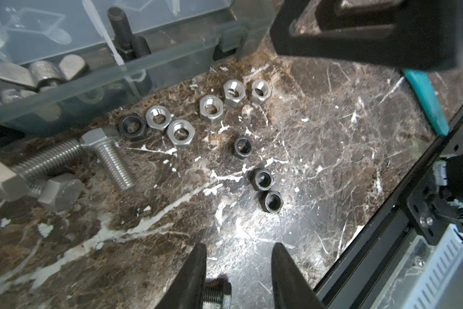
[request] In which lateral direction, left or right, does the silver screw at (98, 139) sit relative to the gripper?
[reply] left
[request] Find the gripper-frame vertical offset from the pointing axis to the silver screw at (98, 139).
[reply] Shift 3.8cm up to line up.
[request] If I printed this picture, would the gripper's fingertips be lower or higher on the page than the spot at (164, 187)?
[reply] The gripper's fingertips are lower in the picture.
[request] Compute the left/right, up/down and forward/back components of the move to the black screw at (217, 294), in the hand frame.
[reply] That's 1.7cm left, 7.7cm down and 2.1cm forward.
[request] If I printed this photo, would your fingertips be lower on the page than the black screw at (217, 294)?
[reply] No.
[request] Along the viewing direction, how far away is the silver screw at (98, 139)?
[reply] Close to 13.4cm.
